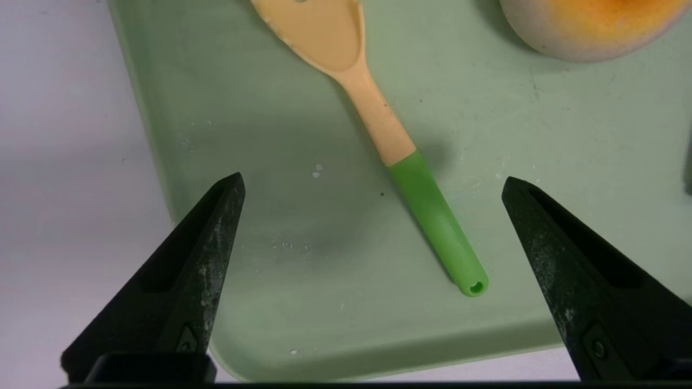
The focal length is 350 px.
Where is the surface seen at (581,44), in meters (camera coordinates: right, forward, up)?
(0.084, 0.122, 0.054)

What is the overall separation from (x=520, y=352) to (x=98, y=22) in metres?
0.241

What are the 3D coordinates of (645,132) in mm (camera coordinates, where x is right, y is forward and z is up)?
(136, 156, 29)

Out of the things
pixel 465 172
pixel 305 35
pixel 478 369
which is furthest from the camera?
pixel 478 369

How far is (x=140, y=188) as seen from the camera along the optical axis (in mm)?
153

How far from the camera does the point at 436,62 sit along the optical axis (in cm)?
14.4

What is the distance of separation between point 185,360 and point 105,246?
0.129 metres

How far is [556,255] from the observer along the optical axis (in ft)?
0.299

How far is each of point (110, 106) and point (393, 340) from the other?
168mm

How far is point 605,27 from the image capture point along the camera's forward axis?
0.391ft

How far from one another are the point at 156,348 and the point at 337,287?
109 millimetres

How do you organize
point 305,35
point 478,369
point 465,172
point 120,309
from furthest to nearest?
point 478,369
point 465,172
point 305,35
point 120,309

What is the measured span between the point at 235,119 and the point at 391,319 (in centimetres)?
11.9

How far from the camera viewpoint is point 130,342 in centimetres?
6.3

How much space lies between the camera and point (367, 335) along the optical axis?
0.572 ft

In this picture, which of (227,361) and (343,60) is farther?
(227,361)

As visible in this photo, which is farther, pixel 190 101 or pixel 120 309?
pixel 190 101

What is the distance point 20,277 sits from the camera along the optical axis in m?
0.160

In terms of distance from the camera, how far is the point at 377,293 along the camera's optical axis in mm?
169

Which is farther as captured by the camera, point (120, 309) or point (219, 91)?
point (219, 91)

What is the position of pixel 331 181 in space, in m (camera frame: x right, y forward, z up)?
(-0.006, 0.154, 0.007)

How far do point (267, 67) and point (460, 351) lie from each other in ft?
0.533

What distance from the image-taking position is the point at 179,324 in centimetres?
7.2
